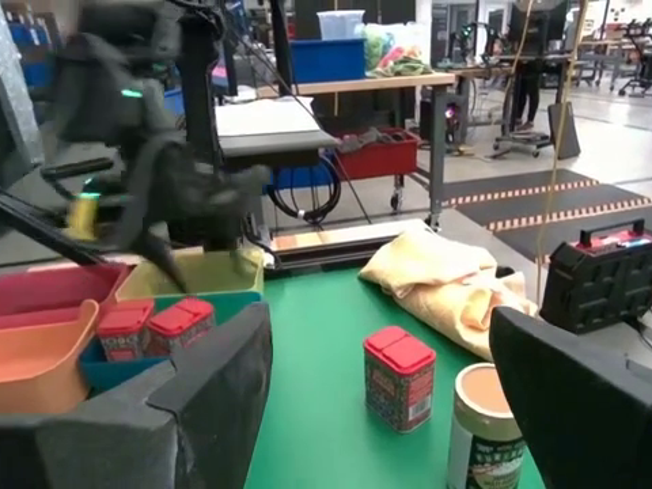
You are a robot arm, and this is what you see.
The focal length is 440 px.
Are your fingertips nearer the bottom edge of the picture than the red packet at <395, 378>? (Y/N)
N.

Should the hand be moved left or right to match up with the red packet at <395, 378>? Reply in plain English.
To bring the tool in line with the red packet at <395, 378>, nudge it right.

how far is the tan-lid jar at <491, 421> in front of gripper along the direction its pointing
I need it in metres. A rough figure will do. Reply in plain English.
Moving straight along its axis, the tool tip reaches the level of the tan-lid jar at <491, 421> after 0.15 metres.

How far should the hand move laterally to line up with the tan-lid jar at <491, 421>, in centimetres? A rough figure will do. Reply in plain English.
The lateral move that lines the hand up with the tan-lid jar at <491, 421> is 9 centimetres right.

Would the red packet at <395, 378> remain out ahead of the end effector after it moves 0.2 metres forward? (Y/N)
Y

